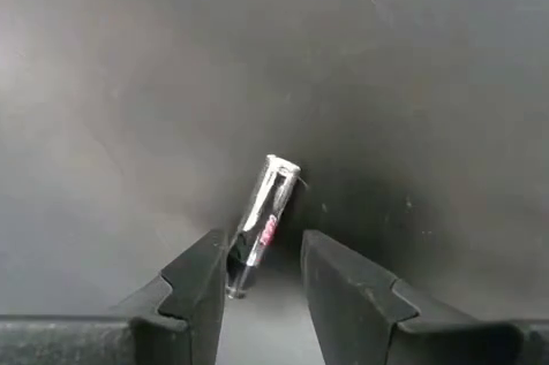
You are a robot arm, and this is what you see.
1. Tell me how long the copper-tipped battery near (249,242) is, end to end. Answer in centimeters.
Best guess, 4.5 cm.
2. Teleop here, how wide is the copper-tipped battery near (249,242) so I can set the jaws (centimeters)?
Around 1.1 cm across.
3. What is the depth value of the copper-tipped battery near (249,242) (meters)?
Around 0.113 m.
